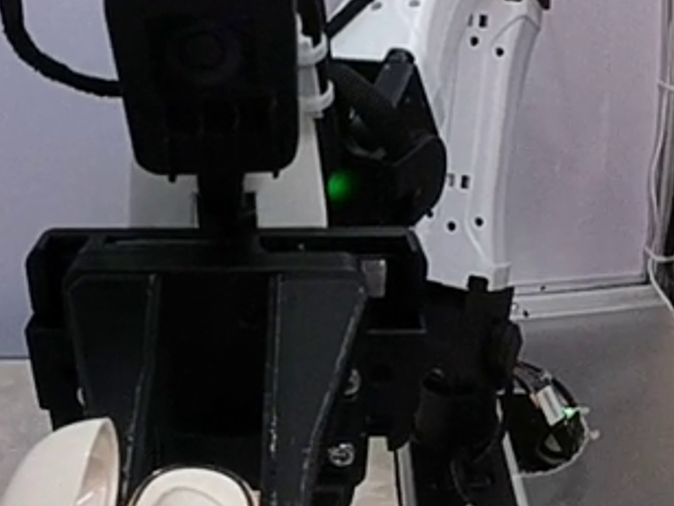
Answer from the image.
- viewer distance to the point at (254,303): 17.2 cm
- lens-to-point at (458,33) distance: 39.3 cm
- the point at (42,250) range from camera: 18.3 cm
- the point at (1,255) range from camera: 74.4 cm
- the point at (622,434) distance from viewpoint: 57.4 cm
